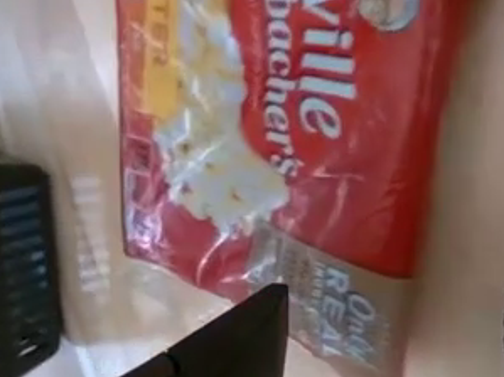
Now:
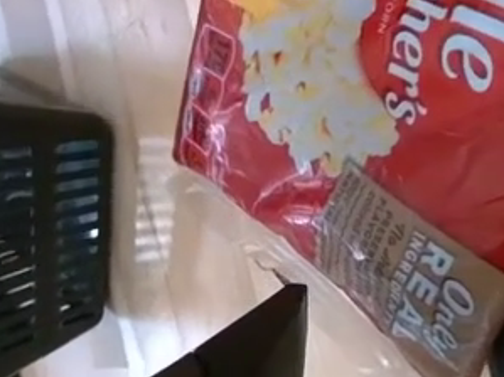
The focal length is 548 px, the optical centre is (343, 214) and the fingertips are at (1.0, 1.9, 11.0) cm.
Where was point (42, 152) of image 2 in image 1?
out of view
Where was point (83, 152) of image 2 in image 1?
[22, 198]
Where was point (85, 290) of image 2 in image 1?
[39, 321]
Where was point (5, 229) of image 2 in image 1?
out of view
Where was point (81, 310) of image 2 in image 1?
[38, 341]
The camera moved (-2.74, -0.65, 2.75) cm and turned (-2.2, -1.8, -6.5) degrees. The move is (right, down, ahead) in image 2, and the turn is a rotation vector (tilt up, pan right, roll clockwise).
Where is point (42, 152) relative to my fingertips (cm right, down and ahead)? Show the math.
Same point in image 1: out of view, so can't triangulate
Depth ≈ 18.4 cm
Right of the camera = (x - centre x) * depth / focal length = (42 - 343) * 18.4 / 548 = -10.1 cm
Down from the camera = (y - centre y) * depth / focal length = (152 - 214) * 18.4 / 548 = -2.1 cm
Offset = (right, down, depth) - fingertips = (-10.1, -2.1, 18.4) - (1.0, 1.9, 11.0) = (-11.1, -4.0, 7.4) cm
Would closing now pinch that exact spot? no
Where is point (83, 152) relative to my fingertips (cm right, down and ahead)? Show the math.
Same point in image 1: (22, 198)
Lens distortion: small
Without the rotation = (22, 198) rotated by (2.2, 1.8, 6.5) degrees = (49, 143)
Shift in x = 49 - 83 = -34 px
Pixels from centre = 49 - 343 = -294 px
Depth = (focal length * move right - pixels from centre * move ahead) / shift = (548 * (-2.74) - (-294) * 2.75) / (-34) = (-1501.52 - (-808.5)) / (-34) = -693.02 / (-34) = 20.4 cm
Right of the camera = (x - centre x) * depth / focal length = (83 - 343) * 20.4 / 548 = -9.7 cm
Down from the camera = (y - centre y) * depth / focal length = (152 - 214) * 20.4 / 548 = -2.3 cm
Offset = (right, down, depth) - fingertips = (-9.7, -2.3, 20.4) - (1.0, 1.9, 11.0) = (-10.7, -4.2, 9.4) cm
Would closing now pinch that exact spot? no
